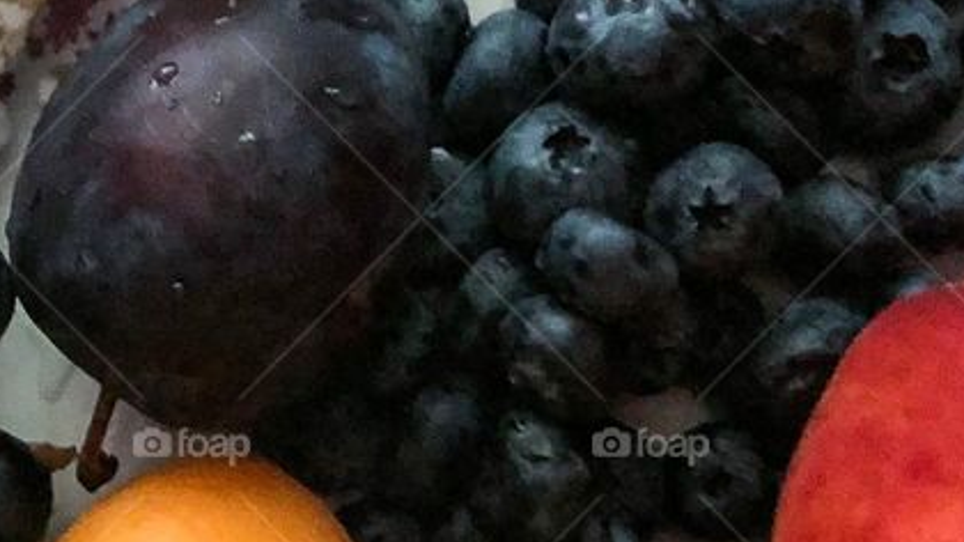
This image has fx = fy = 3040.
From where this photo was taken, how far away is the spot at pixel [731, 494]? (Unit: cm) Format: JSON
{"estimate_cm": 31.4}
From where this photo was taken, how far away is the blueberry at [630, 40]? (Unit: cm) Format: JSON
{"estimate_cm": 30.4}
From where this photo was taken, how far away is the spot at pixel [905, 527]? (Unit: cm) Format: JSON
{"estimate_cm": 28.0}
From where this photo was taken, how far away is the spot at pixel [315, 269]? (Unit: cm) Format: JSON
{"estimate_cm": 29.2}
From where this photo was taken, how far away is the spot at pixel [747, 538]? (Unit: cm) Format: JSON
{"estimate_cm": 31.6}
